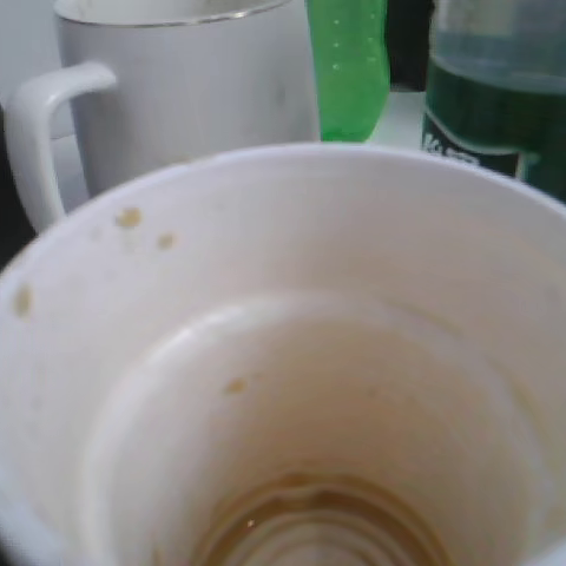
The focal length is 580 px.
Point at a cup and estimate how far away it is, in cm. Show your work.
Position in the image: (173, 81)
Edge pixels: (6, 129), (308, 30)
Span in pixels = sqrt((308 - 6)^2 + (129 - 30)^2) = 318 px
True span: about 9.7 cm
Distance = focal length * true span / span in pixels = 580 * 9.7 / 318 = 17.7 cm
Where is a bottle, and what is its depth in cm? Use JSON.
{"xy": [546, 89], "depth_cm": 13.0}
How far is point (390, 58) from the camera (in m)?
0.357
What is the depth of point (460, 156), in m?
0.148
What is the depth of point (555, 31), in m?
0.126
